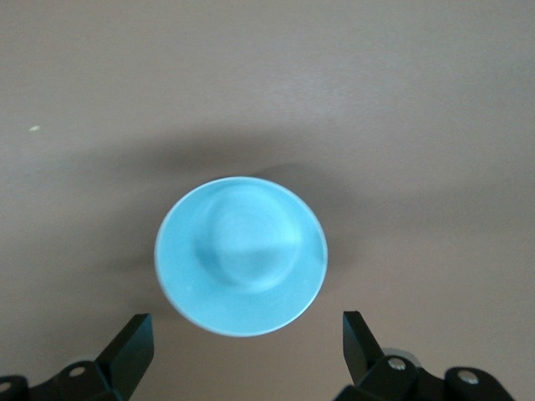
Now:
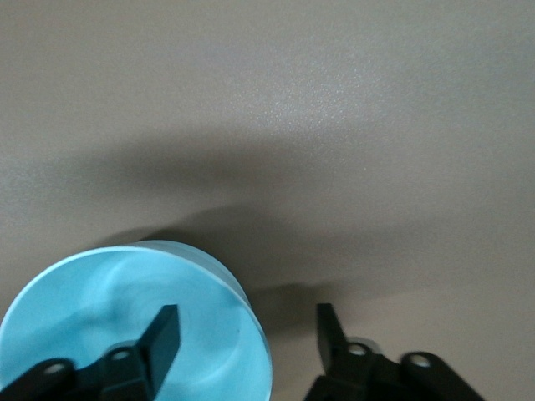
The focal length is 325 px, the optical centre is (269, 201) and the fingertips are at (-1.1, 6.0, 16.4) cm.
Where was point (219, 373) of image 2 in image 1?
[279, 278]
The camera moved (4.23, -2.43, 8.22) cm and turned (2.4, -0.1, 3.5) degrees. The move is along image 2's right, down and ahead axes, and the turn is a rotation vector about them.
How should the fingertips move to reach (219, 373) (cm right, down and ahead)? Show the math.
In image 1: (279, 278)
Lens distortion: small
Without the rotation = (279, 278) rotated by (-2.4, 0.1, -3.5) degrees = (285, 292)
Disparity in y = 292 - 373 = -81 px
Pixels from centre = 292 - 201 = 91 px
Depth = (focal length * move down - pixels from centre * move ahead) / disparity = (325 * (-2.43) - 91 * 8.22) / (-81) = (-789.75 - 748.02) / (-81) = -1537.77 / (-81) = 19.0 cm
Right of the camera = (x - centre x) * depth / focal length = (219 - 269) * 19.0 / 325 = -2.9 cm
Down from the camera = (y - centre y) * depth / focal length = (373 - 201) * 19.0 / 325 = 10.1 cm
Offset = (right, down, depth) - fingertips = (-2.9, 10.1, 19.0) - (-1.1, 6.0, 16.4) = (-1.8, 4.1, 2.6) cm
Would the fingertips close on that exact spot? no
